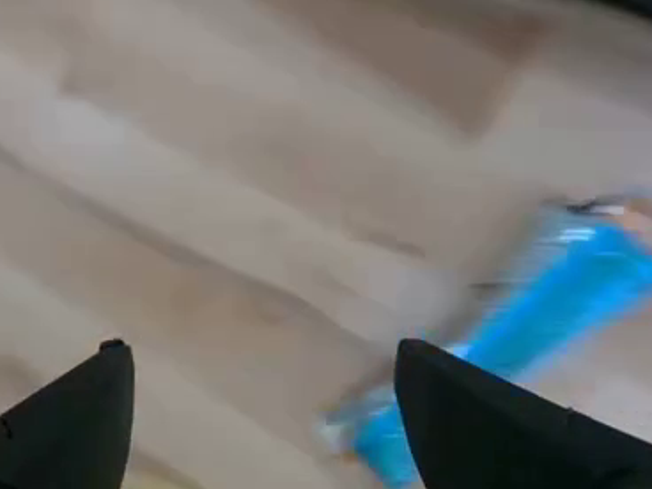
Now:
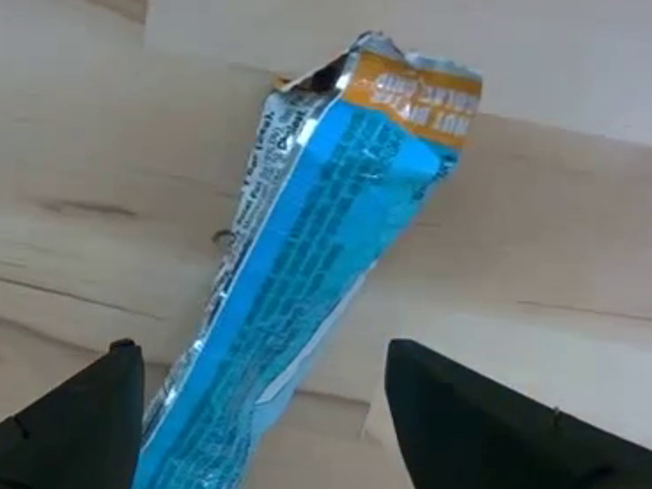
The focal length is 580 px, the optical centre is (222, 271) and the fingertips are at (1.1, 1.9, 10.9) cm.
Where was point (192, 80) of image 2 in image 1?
[493, 179]
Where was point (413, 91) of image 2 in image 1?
out of view
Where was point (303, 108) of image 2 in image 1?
[577, 214]
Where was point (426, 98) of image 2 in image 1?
out of view
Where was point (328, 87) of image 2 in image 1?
[595, 210]
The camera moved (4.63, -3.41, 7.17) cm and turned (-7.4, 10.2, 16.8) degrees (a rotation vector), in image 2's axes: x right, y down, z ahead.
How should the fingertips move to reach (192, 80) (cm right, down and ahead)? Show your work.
Match in image 1: (493, 179)
Lens distortion: small
Without the rotation = (493, 179) rotated by (7.4, -10.2, -16.8) degrees = (337, 50)
Shift in x = 337 - 192 = 145 px
Pixels from centre = 337 - 222 = 115 px
Depth = (focal length * move right - pixels from centre * move ahead) / shift = (580 * 4.63 - 115 * 7.17) / 145 = (2685.4 - 824.55) / 145 = 1860.85 / 145 = 12.8 cm
Right of the camera = (x - centre x) * depth / focal length = (192 - 222) * 12.8 / 580 = -0.7 cm
Down from the camera = (y - centre y) * depth / focal length = (80 - 271) * 12.8 / 580 = -4.2 cm
From the fingertips = (right, down, depth) - fingertips = (-0.7, -4.2, 12.8) - (1.1, 1.9, 10.9) = (-1.8, -6.1, 1.9) cm
Is that point where the fingertips would close? no
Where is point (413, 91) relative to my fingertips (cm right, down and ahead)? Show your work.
Match in image 1: out of view, so can't triangulate
Depth by eye: about 9.6 cm
Right of the camera = (x - centre x) * depth / focal length = (413 - 222) * 9.6 / 580 = 3.2 cm
Down from the camera = (y - centre y) * depth / focal length = (91 - 271) * 9.6 / 580 = -3.0 cm
From the fingertips = (right, down, depth) - fingertips = (3.2, -3.0, 9.6) - (1.1, 1.9, 10.9) = (2.1, -4.9, -1.3) cm
Is that point where the fingertips would close? no
